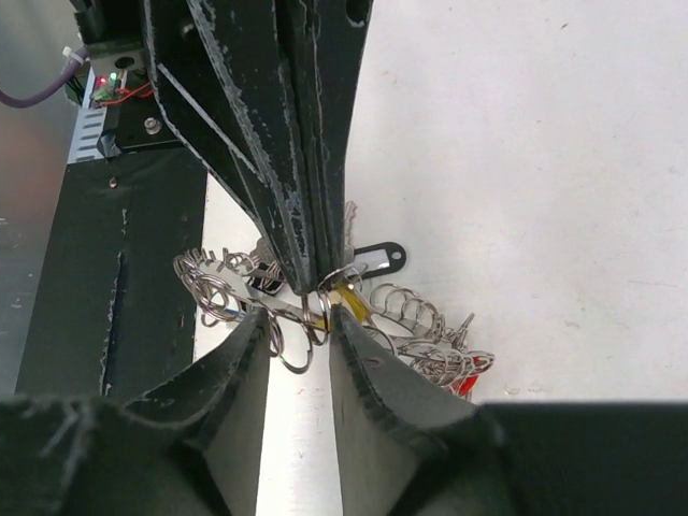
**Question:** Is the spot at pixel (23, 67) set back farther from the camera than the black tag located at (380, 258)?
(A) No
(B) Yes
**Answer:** B

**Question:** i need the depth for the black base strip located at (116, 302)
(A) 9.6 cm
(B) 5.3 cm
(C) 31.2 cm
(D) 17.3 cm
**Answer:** C

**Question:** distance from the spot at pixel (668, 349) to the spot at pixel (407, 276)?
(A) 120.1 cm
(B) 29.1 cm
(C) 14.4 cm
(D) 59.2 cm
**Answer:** C

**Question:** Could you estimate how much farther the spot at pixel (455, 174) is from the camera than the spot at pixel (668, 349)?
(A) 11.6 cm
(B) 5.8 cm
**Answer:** B

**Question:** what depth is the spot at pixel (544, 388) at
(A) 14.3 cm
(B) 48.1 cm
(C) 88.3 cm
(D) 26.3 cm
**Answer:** D

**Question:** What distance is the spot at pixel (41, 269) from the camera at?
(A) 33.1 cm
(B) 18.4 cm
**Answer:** A

